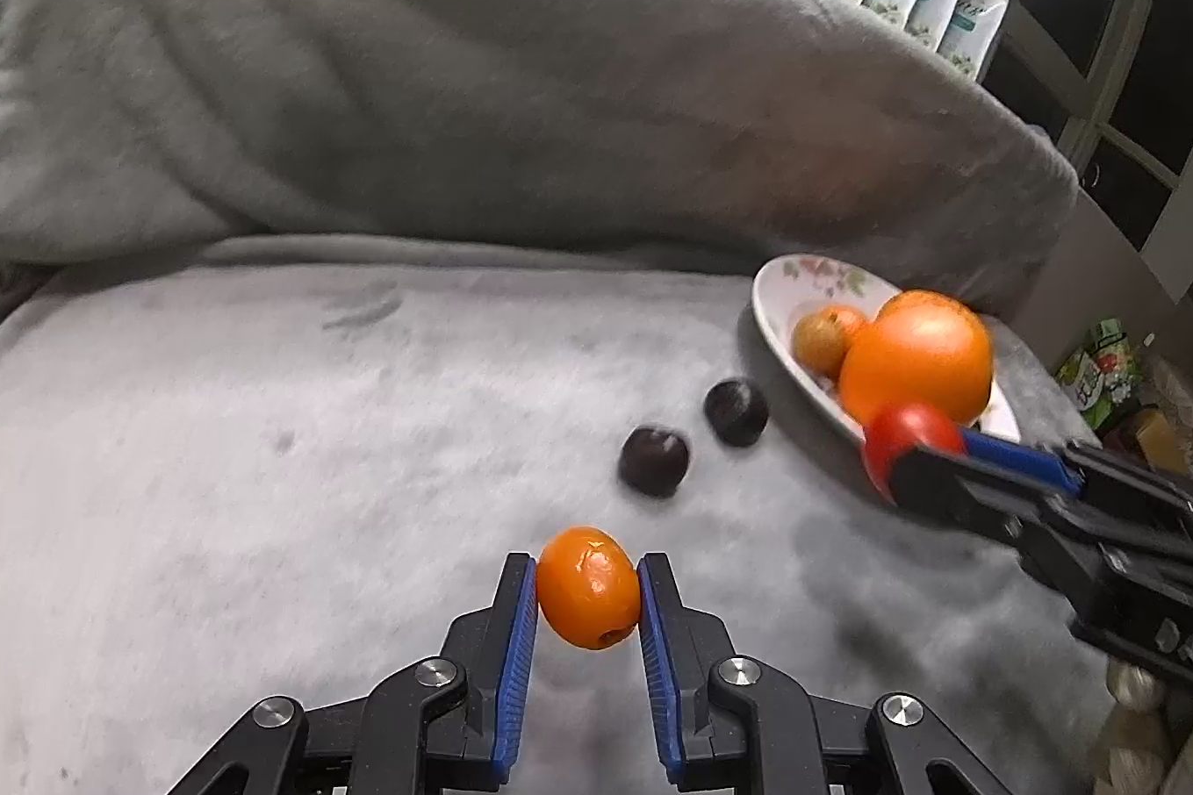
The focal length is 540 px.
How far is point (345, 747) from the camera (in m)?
0.065
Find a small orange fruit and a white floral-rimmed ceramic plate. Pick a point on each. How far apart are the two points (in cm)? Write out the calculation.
Small orange fruit: at (585, 577), depth ≈ 11.0 cm
White floral-rimmed ceramic plate: at (790, 284), depth ≈ 28.2 cm
Difference in the image plane ≈ 16.2 cm
Depth difference = 28.2 - 11.0 = 17.2 cm
Distance = sqrt(difference in the image plane^2 + depth difference^2) = sqrt(16.2^2 + 17.2^2) = 23.6 cm
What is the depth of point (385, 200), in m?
0.238
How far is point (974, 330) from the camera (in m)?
0.189
